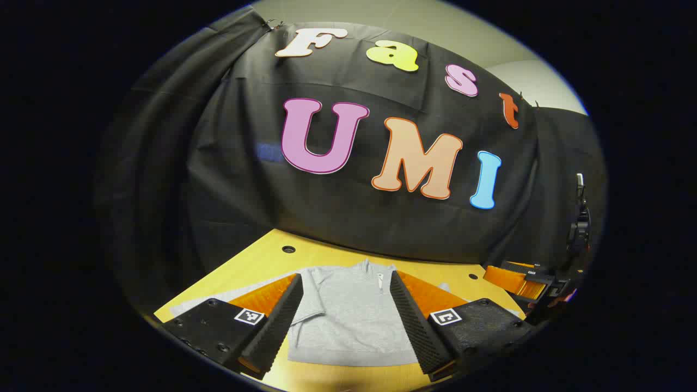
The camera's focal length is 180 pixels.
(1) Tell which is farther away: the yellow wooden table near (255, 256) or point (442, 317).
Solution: yellow wooden table near (255, 256)
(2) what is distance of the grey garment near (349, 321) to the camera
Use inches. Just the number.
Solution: 12.0
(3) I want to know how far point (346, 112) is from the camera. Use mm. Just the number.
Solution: 532
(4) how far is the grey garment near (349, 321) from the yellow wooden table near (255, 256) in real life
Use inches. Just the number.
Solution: 14.3
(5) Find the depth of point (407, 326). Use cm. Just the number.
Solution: 7.9
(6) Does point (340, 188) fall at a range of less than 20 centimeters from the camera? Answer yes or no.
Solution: no
